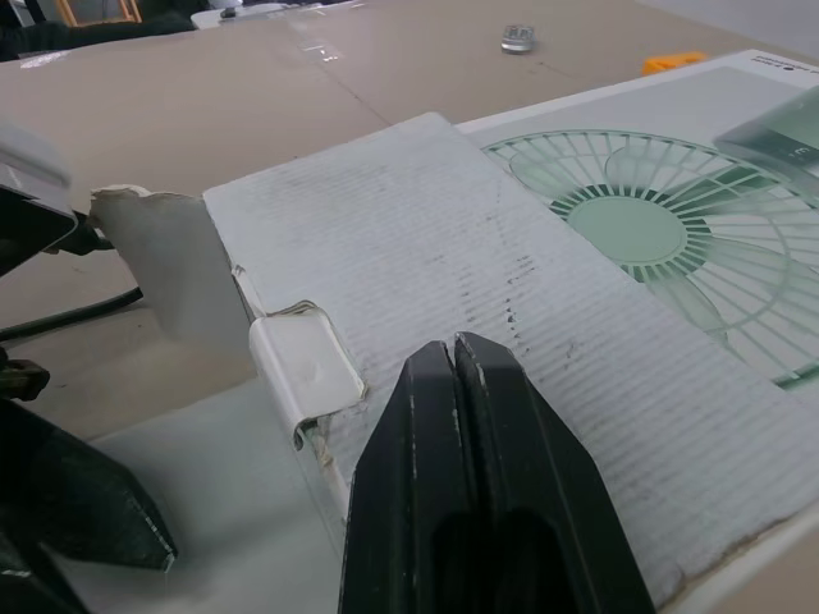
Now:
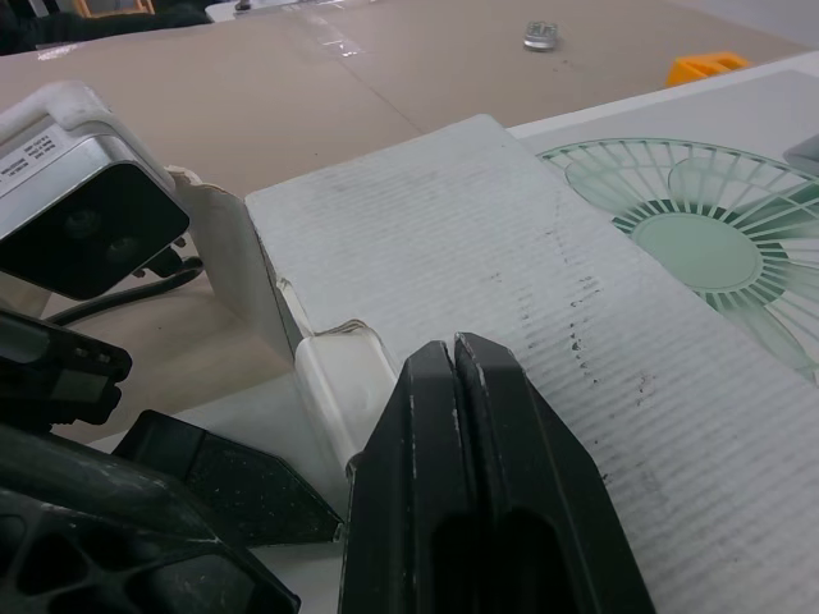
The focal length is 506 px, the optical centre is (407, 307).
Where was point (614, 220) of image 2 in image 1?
[553, 204]
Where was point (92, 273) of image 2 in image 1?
moved
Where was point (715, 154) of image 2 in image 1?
[651, 142]
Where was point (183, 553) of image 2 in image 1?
moved
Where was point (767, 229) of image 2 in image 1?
[692, 207]
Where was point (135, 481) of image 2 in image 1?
moved
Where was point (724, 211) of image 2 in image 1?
[656, 193]
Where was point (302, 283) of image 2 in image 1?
[256, 269]
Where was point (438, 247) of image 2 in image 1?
[385, 234]
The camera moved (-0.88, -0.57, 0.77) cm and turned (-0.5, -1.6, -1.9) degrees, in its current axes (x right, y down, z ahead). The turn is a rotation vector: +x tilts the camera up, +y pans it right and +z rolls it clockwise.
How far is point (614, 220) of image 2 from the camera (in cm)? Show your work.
Same point in image 1: (553, 204)
Lens distortion: small
Without the rotation = (553, 204) rotated by (0.5, 1.6, 1.9) degrees = (572, 204)
Disparity in x = 572 - 614 = -42 px
Pixels from centre = 572 - 407 = 165 px
Depth = (focal length × move right - pixels from centre × move ahead) / disparity = (506 × (-0.88) - 165 × 0.77) / (-42) = (-445.28 - 127.05) / (-42) = -572.33 / (-42) = 13.6 cm
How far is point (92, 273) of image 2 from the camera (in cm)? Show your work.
Same point in image 1: it moved, so can't triangulate
Depth by eye ≈ 13.2 cm
